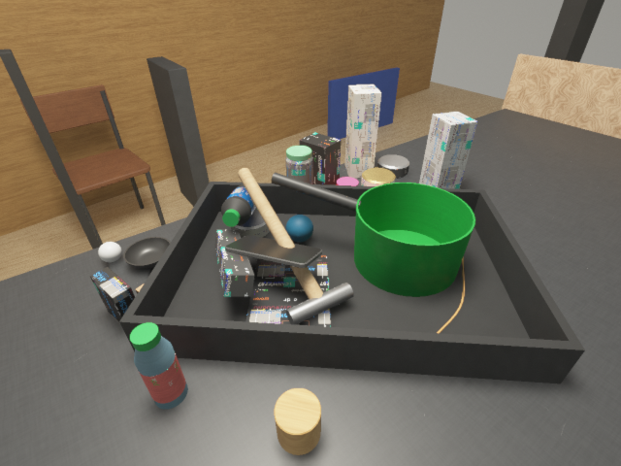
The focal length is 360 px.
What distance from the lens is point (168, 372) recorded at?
426 mm

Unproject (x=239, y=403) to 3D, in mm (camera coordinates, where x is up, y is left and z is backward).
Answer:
(-223, 93, -466)

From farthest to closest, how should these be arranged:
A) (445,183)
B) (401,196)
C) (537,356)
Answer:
(445,183)
(401,196)
(537,356)

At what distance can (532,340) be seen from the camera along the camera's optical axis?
0.451m

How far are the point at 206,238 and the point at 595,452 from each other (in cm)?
69.1

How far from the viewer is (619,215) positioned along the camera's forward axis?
0.811 metres

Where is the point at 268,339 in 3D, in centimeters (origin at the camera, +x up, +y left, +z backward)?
(-14.3, 5.7, -47.7)

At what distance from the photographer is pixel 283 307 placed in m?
0.581

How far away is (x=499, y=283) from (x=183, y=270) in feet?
1.866

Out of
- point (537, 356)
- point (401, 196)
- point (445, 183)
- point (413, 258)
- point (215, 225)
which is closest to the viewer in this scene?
point (537, 356)

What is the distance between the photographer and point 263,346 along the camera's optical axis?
1.598 feet

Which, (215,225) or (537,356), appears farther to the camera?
(215,225)

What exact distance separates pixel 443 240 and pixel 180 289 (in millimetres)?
509

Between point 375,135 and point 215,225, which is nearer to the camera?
point 215,225

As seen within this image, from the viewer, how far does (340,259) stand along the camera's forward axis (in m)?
0.690

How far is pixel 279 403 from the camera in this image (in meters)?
0.412

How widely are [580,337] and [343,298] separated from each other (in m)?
0.366

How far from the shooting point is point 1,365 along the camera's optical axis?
1.686 ft

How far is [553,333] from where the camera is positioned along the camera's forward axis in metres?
0.482

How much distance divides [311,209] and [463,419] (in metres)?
0.500

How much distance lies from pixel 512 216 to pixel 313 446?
666mm

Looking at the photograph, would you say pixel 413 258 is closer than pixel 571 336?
No

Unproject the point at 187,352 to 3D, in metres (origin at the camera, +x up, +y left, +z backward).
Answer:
(-0.172, 0.177, -0.511)
